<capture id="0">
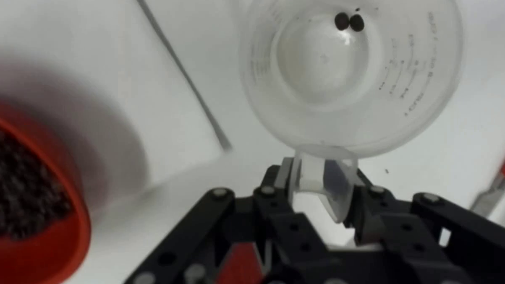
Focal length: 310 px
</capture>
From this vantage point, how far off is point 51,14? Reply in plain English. Point 51,14 has a depth from the camera of 0.189 m.
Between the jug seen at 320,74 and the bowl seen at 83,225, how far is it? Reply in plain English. The Euclidean distance from the bowl seen at 83,225 to the jug seen at 320,74 measures 0.191 m.
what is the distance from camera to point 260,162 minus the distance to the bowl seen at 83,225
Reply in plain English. The additional distance from the camera to point 260,162, beyond the bowl seen at 83,225, is 0.042 m.
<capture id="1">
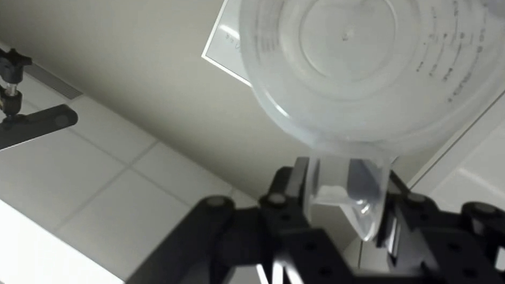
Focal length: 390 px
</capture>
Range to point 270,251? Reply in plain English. In this image, the depth of point 270,251 is roughly 0.118 m.
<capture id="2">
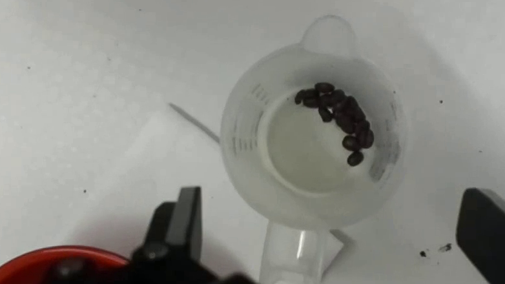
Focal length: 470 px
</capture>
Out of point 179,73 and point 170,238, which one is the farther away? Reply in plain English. In terms of distance to the camera, between point 179,73 and point 170,238 the larger belongs to point 179,73.
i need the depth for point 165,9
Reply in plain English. In camera coordinates, point 165,9 has a depth of 0.316 m.
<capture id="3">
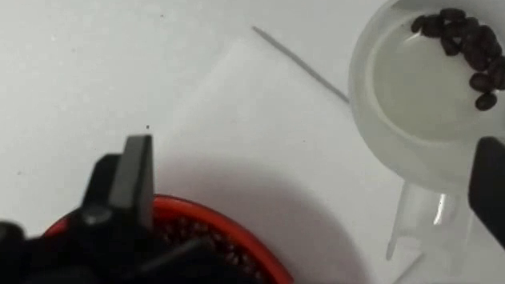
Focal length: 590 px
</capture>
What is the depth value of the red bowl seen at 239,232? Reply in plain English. The depth of the red bowl seen at 239,232 is 0.291 m.
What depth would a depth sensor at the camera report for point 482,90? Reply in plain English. Point 482,90 appears at a camera distance of 0.299 m.
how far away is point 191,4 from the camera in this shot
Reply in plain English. Point 191,4 has a depth from the camera of 0.330 m.
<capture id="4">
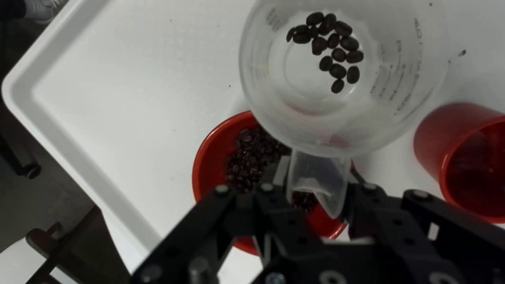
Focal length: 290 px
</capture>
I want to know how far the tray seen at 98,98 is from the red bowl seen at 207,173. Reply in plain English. The tray seen at 98,98 and the red bowl seen at 207,173 are 0.178 m apart.
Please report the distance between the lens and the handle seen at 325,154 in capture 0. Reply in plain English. Along the camera's viewing axis, the handle seen at 325,154 in capture 0 is 0.153 m out.
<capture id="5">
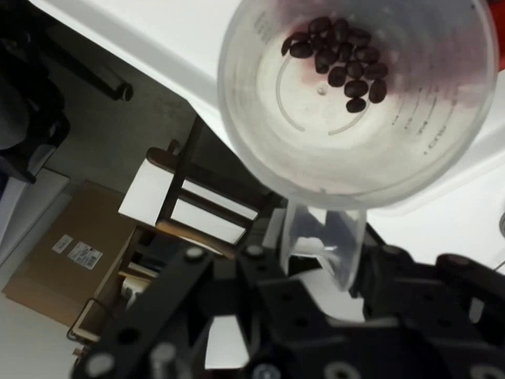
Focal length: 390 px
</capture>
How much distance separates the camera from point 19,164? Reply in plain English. The camera depth at point 19,164 is 1.192 m.
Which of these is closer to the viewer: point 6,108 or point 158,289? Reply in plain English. Of the two, point 6,108 and point 158,289, the one nearest the camera is point 158,289.
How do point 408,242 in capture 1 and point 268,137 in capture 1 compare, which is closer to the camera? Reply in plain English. The nearer to the camera, of point 408,242 in capture 1 and point 268,137 in capture 1, is point 408,242 in capture 1.
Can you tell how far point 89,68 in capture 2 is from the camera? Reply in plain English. Measured from the camera, point 89,68 in capture 2 is 0.323 m away.
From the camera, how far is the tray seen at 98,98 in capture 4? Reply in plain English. The tray seen at 98,98 in capture 4 has a depth from the camera of 0.364 m.
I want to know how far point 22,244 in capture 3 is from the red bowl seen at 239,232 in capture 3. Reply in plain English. In the real scene, point 22,244 in capture 3 and the red bowl seen at 239,232 in capture 3 are separated by 0.191 m, point to point.
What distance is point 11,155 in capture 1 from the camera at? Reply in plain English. From the look of it, point 11,155 in capture 1 is 2.051 m from the camera.
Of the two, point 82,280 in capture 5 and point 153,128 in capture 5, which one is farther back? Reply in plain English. Of point 82,280 in capture 5 and point 153,128 in capture 5, the more distant from the viewpoint is point 82,280 in capture 5.
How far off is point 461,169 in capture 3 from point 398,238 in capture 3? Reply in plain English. The direct distance between point 398,238 in capture 3 and point 461,169 in capture 3 works out to 0.051 m.
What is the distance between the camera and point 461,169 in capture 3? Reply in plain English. The estimated depth of point 461,169 in capture 3 from the camera is 0.307 m.
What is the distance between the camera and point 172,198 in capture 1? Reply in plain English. The distance from the camera to point 172,198 in capture 1 is 2.368 m.
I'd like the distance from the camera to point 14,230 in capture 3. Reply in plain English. Measured from the camera, point 14,230 in capture 3 is 0.109 m away.
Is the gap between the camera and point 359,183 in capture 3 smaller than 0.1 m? no
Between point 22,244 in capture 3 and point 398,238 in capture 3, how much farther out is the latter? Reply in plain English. Behind point 22,244 in capture 3, at a greater camera distance, sits point 398,238 in capture 3, by 0.222 m.
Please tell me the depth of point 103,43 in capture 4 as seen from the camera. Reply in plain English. The camera depth at point 103,43 in capture 4 is 0.341 m.
